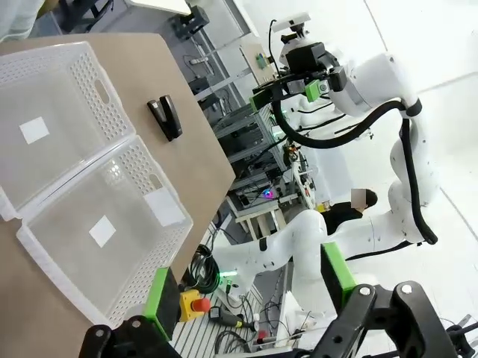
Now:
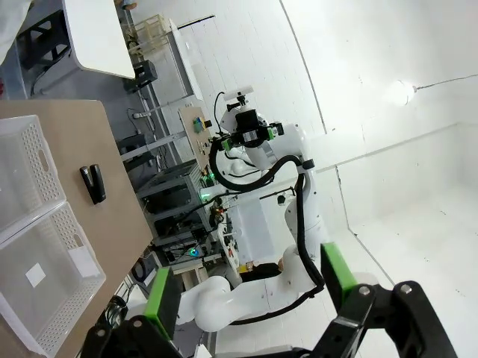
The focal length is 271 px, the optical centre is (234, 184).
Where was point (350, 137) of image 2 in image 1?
[418, 68]
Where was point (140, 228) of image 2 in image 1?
[221, 167]
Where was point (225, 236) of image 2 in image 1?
[300, 174]
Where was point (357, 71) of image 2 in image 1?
out of view
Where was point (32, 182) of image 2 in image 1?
[90, 120]
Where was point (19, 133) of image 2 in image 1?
[67, 66]
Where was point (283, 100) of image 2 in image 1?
[344, 31]
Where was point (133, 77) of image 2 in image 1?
[188, 13]
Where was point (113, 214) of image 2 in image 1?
[190, 152]
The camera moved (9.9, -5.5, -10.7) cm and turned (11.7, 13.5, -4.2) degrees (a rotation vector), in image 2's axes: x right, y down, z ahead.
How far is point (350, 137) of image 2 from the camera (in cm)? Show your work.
Match in image 1: (418, 68)
Lens distortion: too large to triangulate
Estimated depth ≈ 353.7 cm
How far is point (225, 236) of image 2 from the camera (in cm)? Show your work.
Match in image 1: (300, 174)
Lens distortion: small
With the camera's turn undone = (300, 174) rotated by (-11.7, -13.5, 4.2) degrees = (234, 232)
Disparity in x = 234 − 225 = 9 px, too small to triangulate
Estimated depth ≈ 248.1 cm
